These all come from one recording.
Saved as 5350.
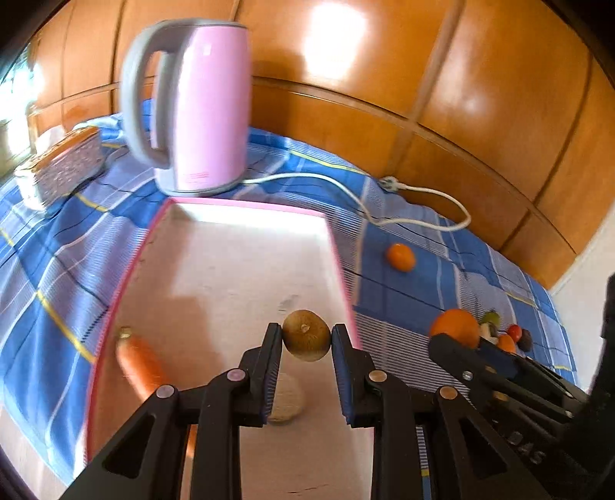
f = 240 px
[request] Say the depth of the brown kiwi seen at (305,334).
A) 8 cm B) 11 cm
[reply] B
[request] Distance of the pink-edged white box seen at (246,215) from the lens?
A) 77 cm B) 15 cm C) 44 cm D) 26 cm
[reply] D
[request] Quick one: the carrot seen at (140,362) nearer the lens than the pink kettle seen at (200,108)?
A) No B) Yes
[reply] B
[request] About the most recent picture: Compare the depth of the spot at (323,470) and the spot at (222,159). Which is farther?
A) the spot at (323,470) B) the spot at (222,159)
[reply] B
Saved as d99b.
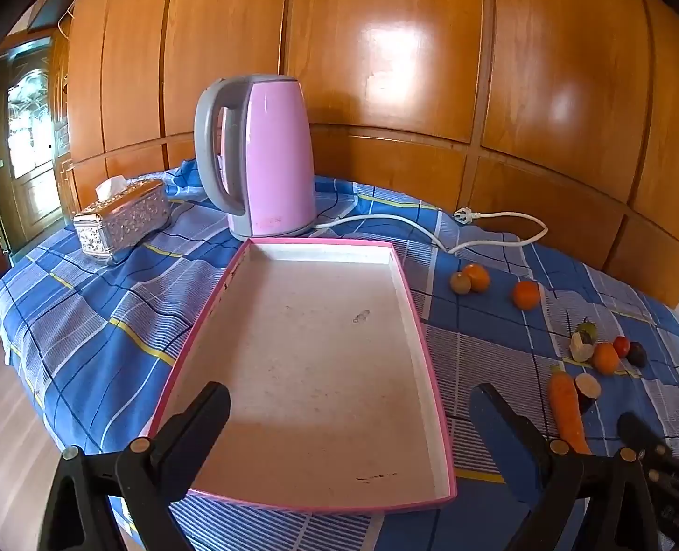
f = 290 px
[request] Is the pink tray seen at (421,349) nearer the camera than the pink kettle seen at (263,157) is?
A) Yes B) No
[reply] A
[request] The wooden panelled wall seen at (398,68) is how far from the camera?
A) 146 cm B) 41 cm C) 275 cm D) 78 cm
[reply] B
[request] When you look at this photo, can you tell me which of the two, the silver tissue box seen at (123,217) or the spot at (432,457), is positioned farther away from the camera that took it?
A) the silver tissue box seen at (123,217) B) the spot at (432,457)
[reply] A
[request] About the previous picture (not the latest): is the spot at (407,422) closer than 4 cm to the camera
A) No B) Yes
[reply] A
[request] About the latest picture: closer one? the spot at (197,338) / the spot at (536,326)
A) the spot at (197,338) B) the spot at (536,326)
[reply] A
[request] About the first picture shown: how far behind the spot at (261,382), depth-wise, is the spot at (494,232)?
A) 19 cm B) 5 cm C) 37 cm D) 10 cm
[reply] C
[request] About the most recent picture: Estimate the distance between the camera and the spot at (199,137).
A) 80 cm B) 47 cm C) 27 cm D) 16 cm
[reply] C
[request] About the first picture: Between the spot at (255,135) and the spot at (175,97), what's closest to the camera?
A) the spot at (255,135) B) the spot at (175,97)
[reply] B
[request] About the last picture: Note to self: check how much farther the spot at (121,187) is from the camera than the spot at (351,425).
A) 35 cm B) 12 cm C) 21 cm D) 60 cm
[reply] C
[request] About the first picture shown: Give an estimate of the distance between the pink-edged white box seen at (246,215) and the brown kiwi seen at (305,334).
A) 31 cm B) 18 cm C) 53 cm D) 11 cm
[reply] B
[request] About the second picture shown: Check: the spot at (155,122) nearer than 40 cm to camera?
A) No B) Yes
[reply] A
